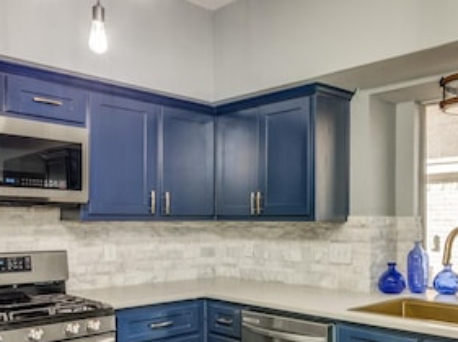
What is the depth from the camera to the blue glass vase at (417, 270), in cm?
312.3
